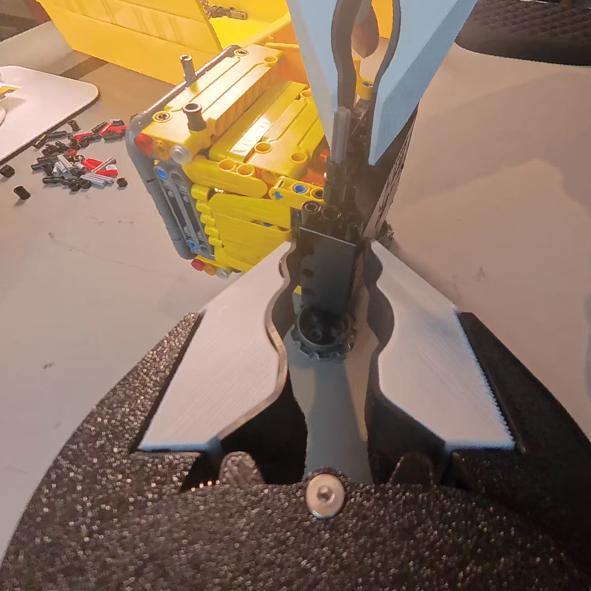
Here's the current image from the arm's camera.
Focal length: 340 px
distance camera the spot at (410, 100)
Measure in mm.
104 mm
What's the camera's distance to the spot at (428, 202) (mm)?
257 mm
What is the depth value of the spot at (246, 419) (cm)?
7.0 cm
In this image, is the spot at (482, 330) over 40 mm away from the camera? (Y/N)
Y
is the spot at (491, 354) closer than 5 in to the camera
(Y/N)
Y
